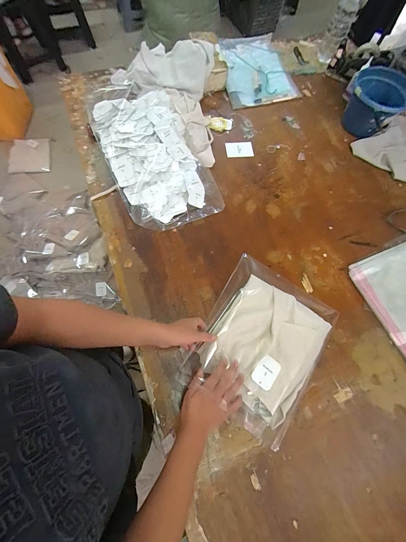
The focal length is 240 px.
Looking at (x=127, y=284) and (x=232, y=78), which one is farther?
(x=232, y=78)

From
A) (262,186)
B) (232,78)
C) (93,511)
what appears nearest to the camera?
(93,511)

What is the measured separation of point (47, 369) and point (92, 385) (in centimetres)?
7.6

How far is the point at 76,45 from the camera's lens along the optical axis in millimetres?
1908

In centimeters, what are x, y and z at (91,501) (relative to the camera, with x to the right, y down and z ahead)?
(-10.8, 22.4, 23.8)

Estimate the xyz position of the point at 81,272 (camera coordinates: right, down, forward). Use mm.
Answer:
(-602, 6, 1219)

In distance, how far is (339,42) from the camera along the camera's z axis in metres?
0.893

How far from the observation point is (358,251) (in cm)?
71.5

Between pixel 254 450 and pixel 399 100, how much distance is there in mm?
1080

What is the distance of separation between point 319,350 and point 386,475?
282mm

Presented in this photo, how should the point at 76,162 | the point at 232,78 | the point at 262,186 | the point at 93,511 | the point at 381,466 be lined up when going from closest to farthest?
the point at 93,511, the point at 381,466, the point at 262,186, the point at 232,78, the point at 76,162

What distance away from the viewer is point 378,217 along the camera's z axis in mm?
754

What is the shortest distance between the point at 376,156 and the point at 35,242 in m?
1.555

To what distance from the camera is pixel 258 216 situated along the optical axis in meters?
0.755

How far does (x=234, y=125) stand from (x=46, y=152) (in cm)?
141.2

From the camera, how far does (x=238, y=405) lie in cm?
50.7

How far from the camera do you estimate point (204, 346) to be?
0.592 metres

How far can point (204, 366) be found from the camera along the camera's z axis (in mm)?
559

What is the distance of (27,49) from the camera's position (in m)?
1.848

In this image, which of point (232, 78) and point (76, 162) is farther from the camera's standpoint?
point (76, 162)

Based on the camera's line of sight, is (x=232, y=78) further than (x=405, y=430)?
Yes

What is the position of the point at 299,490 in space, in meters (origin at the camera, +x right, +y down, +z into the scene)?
(0.203, 0.461, 0.514)

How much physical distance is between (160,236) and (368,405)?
0.673 metres
